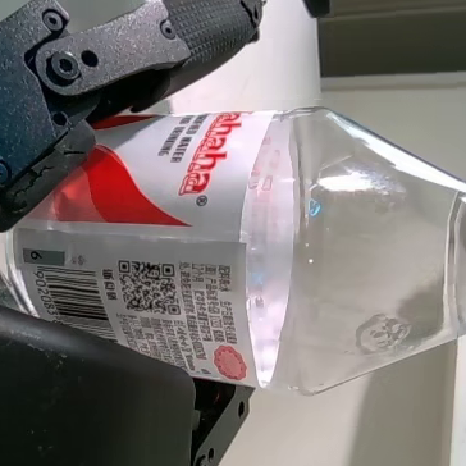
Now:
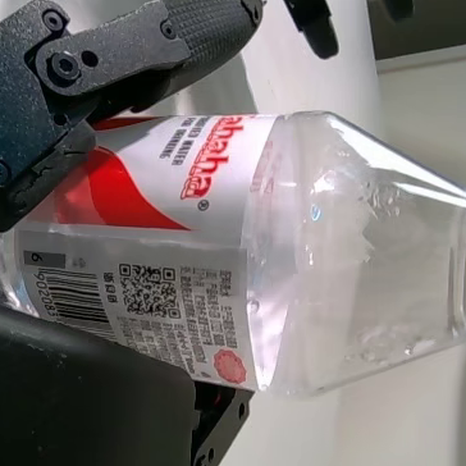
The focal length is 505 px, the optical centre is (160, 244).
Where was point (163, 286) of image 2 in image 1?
moved
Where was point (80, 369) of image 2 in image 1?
on the gripper
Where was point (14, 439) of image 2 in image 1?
on the gripper
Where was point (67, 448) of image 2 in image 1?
on the gripper
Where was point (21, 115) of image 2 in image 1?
on the gripper
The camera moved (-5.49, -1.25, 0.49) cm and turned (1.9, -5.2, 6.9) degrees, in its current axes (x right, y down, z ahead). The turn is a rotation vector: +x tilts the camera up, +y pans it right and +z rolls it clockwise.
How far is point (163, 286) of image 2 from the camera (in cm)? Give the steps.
Same point in image 1: it moved, so can't triangulate
Depth ≈ 9.6 cm
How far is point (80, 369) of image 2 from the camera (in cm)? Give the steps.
Same point in image 1: it moves with the camera, so can't triangulate
Depth ≈ 6.7 cm
